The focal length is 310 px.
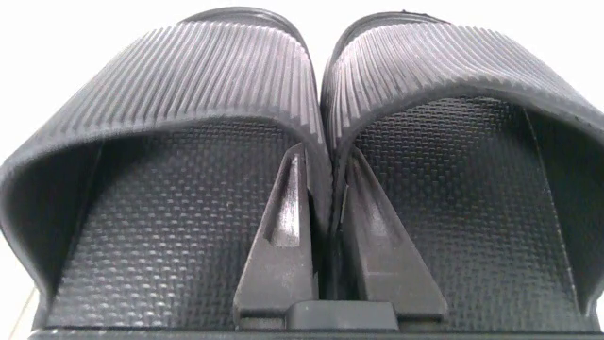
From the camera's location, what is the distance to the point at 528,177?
14.5 centimetres

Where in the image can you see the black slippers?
(189,123)
